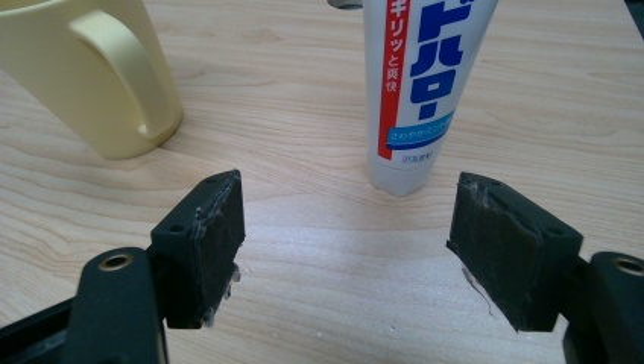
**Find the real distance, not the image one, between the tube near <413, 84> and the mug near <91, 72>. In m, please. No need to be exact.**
about 0.16 m

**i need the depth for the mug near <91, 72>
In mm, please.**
about 167 mm

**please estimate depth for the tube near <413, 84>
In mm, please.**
about 130 mm

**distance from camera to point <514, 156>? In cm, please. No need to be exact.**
about 20 cm

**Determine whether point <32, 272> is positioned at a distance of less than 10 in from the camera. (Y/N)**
Y

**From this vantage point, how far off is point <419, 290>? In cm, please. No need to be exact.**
about 16 cm

